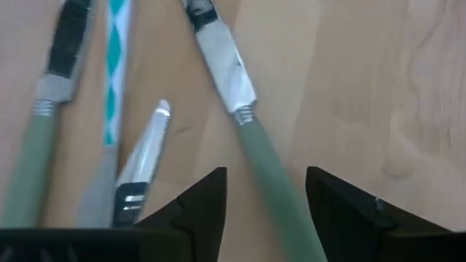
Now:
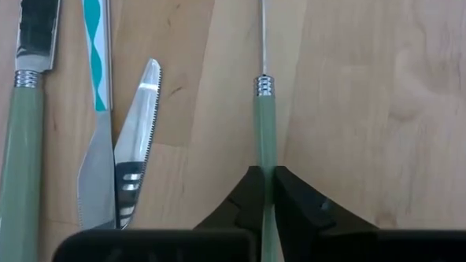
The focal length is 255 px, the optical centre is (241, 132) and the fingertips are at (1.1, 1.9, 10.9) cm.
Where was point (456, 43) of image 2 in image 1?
[446, 110]
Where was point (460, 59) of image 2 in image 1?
[451, 123]
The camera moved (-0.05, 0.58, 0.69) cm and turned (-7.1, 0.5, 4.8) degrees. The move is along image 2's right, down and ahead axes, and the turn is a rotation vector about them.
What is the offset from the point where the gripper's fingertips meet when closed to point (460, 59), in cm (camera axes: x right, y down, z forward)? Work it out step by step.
In image 1: (451, 123)
Lens distortion: small
Corrected for the turn = (451, 123) rotated by (7.1, -0.5, -4.8) degrees = (448, 74)
Parallax in y = 74 - 59 = 15 px
Pixels from centre = 74 - 132 = -58 px
Depth = (focal length × move down - pixels from centre × move ahead) / parallax = (255 × 0.58 - (-58) × 0.69) / 15 = (147.9 - (-40.02)) / 15 = 187.92 / 15 = 12.5 cm
Right of the camera ≈ 10.9 cm
Down from the camera ≈ -3.6 cm
From the fingertips = (right, down, depth) - fingertips = (10.9, -3.6, 12.5) - (1.1, 1.9, 10.9) = (9.8, -5.5, 1.6) cm
Between the fingers? no
